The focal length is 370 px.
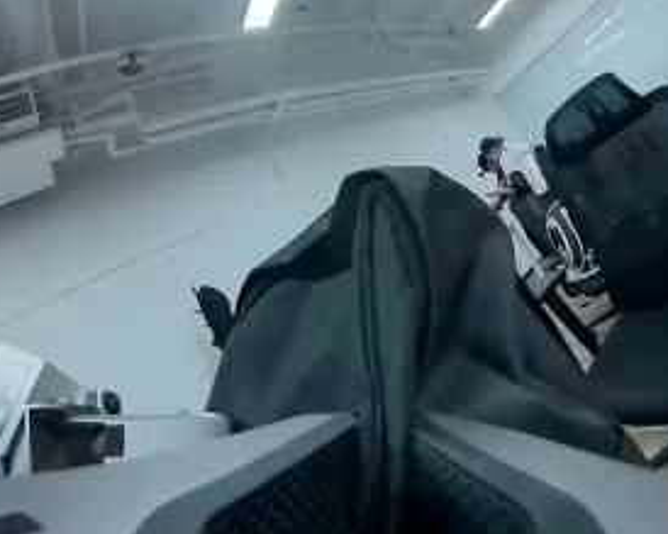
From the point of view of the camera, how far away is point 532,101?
461.8 cm

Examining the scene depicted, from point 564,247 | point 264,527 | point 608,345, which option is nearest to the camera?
point 264,527

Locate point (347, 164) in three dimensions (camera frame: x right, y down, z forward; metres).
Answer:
(0.123, -1.039, 3.653)

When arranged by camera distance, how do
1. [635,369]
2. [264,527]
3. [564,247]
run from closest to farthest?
1. [264,527]
2. [635,369]
3. [564,247]

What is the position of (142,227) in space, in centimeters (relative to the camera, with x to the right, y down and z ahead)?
(-144.4, -27.5, 267.0)

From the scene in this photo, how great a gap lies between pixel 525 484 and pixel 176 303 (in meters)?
2.786

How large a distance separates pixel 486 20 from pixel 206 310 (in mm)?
4373

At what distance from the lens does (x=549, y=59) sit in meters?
4.180

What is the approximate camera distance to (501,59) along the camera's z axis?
475.0 centimetres

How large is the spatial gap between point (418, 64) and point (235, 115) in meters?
2.731

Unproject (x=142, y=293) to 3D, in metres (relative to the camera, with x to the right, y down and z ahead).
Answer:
(-1.351, 0.199, 2.521)

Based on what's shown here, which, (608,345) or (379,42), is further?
(379,42)

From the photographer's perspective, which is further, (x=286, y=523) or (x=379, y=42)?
(x=379, y=42)

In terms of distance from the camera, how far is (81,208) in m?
2.525

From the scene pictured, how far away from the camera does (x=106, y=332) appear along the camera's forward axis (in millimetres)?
2347

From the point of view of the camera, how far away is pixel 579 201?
106.2 centimetres

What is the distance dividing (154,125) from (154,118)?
0.433 ft

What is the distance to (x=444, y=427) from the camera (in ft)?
0.311

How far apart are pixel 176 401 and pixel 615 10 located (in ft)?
20.458

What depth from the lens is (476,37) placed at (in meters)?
4.643

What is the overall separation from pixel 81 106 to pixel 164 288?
4.670 ft

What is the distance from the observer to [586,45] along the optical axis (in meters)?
3.702

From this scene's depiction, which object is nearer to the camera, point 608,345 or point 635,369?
point 635,369
